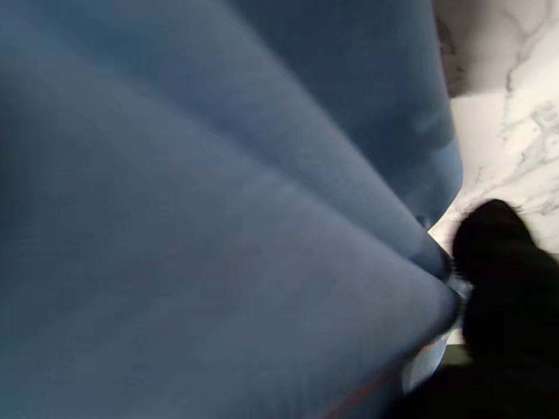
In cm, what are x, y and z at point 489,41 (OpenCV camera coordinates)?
(7.2, -5.7, 10.5)

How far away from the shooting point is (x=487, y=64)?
0.373 ft

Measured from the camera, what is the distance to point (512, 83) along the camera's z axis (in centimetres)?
12.4

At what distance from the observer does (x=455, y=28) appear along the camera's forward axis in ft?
0.328

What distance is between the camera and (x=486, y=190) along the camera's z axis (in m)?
0.220

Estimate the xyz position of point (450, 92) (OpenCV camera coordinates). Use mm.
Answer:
(66, -45, 120)

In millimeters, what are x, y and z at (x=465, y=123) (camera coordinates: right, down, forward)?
(86, -40, 144)

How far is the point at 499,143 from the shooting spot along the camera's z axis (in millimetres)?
165

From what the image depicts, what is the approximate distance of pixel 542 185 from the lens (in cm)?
22.2

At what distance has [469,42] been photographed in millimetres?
105

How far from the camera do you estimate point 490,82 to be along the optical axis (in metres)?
0.122

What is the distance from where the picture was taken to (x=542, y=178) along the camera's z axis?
212 millimetres
